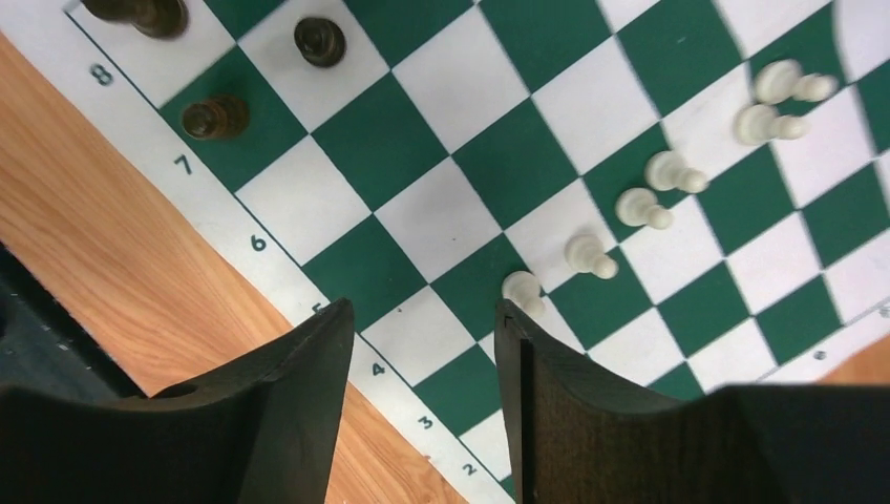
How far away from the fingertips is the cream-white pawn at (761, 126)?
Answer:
Distance is 154 millimeters.
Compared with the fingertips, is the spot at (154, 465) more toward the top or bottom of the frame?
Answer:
The spot at (154, 465) is closer to the bottom edge than the fingertips.
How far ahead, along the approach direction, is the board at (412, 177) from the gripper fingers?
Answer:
That'd be 51 millimeters.
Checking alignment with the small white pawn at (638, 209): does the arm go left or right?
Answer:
Going by the photo, right.
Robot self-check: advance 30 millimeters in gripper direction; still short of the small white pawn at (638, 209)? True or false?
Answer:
True
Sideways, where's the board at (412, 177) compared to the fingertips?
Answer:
5 millimeters left to line up with the board at (412, 177).
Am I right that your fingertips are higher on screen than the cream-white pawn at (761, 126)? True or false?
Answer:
False.
